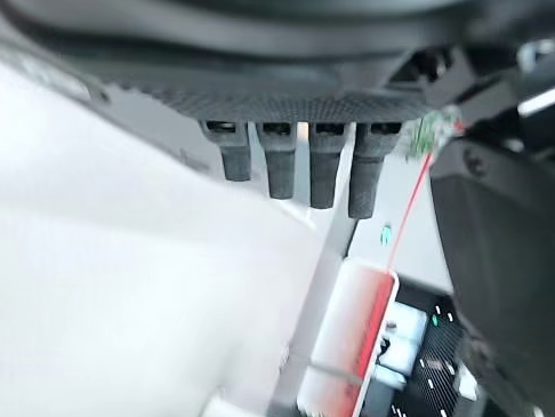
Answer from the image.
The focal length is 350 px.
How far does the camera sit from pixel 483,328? Around 80 millimeters.
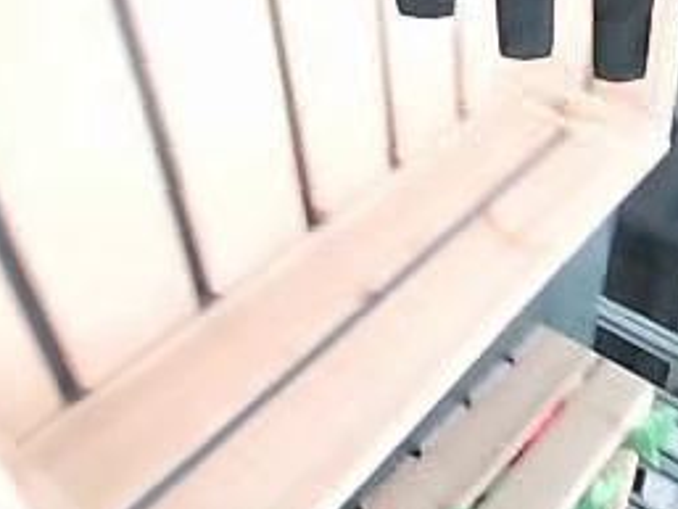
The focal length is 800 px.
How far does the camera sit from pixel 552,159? Around 458 millimeters.
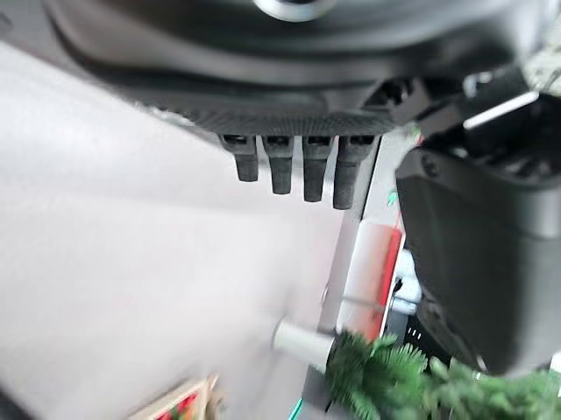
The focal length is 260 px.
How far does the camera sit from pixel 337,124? Around 71 millimeters.
